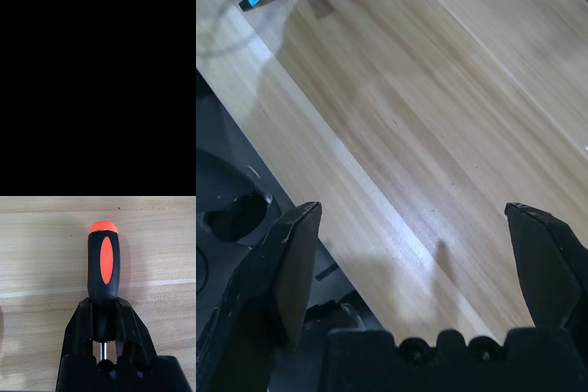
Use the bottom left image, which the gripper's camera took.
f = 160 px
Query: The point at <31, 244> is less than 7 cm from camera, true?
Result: no
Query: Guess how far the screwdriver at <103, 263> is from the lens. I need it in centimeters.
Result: It's roughly 10.5 cm from the lens.
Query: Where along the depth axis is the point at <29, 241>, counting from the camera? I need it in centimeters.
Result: It's roughly 12.5 cm from the lens.
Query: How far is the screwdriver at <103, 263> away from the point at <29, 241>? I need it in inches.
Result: roughly 2.5 in
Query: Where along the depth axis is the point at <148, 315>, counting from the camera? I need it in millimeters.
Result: Roughly 131 mm from the viewpoint.
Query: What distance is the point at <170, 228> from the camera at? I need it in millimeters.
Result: 144 mm.
